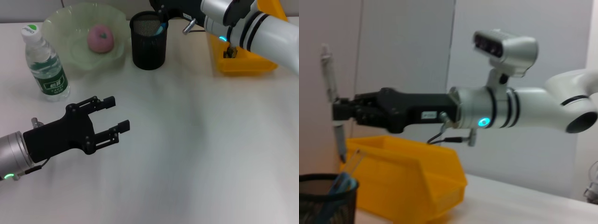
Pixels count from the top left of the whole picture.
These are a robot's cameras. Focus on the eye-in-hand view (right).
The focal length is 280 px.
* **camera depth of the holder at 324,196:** 30.2 cm
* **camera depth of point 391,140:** 62.8 cm
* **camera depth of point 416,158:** 45.1 cm
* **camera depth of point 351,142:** 54.7 cm
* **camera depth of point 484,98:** 37.9 cm
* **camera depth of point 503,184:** 79.0 cm
